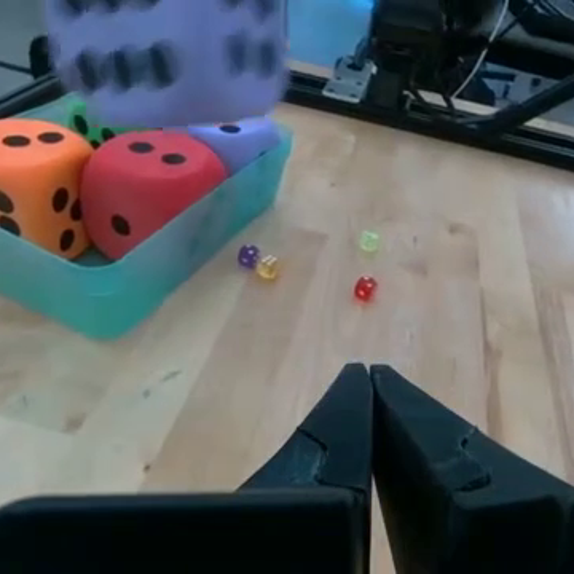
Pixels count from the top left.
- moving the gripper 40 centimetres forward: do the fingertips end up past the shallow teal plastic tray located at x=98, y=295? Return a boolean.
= true
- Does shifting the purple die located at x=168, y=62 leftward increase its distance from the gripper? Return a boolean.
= true
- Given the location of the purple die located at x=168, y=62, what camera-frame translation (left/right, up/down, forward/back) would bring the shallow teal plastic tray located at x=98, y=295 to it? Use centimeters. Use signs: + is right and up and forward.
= +5.5, +11.4, -5.0
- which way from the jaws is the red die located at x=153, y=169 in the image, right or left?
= left
